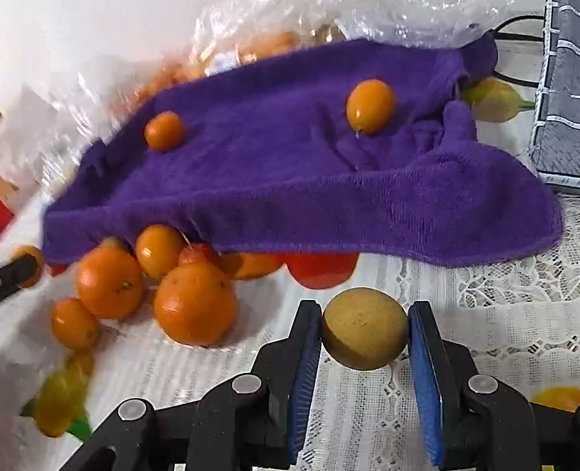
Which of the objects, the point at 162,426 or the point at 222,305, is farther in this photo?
the point at 222,305

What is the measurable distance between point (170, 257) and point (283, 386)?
0.147 m

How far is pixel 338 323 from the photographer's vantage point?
107mm

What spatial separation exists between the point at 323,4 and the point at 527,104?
9.83 inches

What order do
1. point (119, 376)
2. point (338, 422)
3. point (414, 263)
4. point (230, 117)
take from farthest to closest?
point (230, 117), point (119, 376), point (414, 263), point (338, 422)

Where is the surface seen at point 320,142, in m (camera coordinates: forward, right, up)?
(0.249, 0.019, 0.062)

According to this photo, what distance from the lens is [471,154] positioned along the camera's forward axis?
13.8cm

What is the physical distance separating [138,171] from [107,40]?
1.395 feet

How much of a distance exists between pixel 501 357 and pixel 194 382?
0.131 m

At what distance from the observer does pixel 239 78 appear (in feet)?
1.183

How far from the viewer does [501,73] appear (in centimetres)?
25.0

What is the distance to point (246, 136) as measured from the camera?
0.306m

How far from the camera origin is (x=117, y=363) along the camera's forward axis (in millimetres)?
191

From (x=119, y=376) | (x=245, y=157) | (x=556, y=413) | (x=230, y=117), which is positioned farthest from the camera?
(x=230, y=117)

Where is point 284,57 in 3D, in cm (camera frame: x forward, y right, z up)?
(33.4, -1.0, 16.7)

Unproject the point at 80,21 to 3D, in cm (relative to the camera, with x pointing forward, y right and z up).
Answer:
(56.5, -42.4, 38.8)

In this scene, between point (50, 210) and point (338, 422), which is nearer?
point (338, 422)

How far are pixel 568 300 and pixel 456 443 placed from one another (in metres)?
0.097

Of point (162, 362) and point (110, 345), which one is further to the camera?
point (110, 345)

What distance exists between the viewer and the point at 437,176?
0.467 ft

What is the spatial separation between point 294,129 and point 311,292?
5.80 inches

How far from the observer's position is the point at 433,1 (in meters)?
0.265

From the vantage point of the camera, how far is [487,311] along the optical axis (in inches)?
5.19
